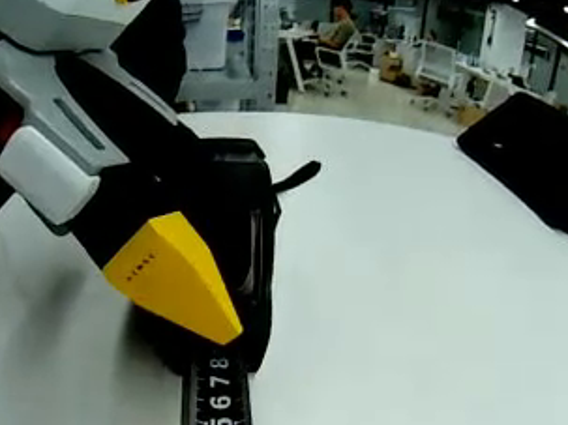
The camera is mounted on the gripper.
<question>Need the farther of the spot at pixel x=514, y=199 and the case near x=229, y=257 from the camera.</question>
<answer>the spot at pixel x=514, y=199</answer>
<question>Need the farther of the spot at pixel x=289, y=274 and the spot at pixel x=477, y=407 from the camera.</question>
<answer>the spot at pixel x=289, y=274</answer>
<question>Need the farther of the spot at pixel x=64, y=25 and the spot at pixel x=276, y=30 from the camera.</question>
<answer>the spot at pixel x=276, y=30</answer>
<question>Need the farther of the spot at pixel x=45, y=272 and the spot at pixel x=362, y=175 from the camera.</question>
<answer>the spot at pixel x=362, y=175</answer>
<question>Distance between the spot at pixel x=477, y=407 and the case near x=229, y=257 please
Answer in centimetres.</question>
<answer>13.9 centimetres</answer>
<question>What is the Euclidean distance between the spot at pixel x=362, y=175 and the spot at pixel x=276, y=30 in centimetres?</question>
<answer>68.0 centimetres</answer>
